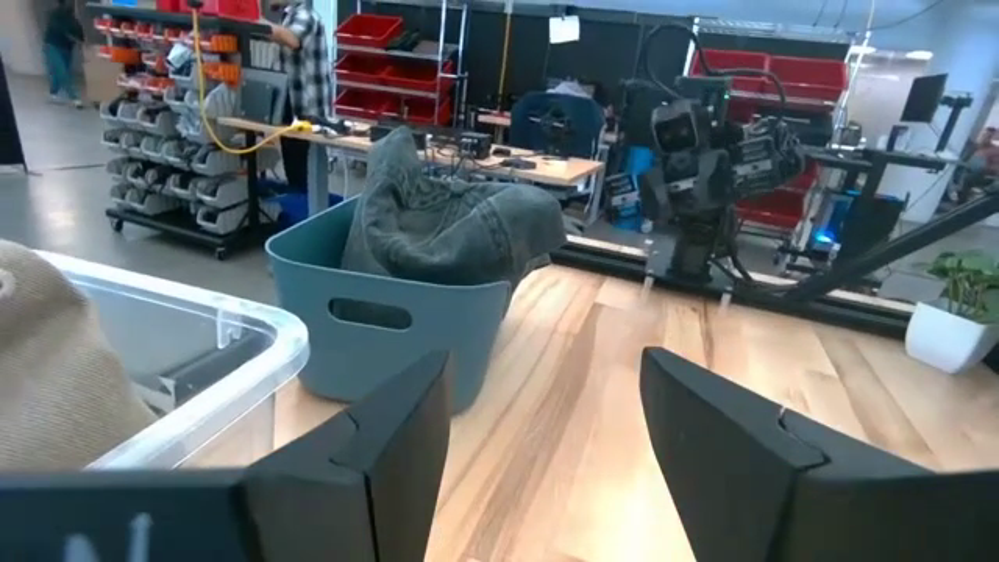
Along the gripper's pointing direction, the teal bin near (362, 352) lies ahead of the fingertips by 23.3 centimeters.
Centering the tool tip on the teal bin calls for a sideways translation of 11.3 centimeters to the left.
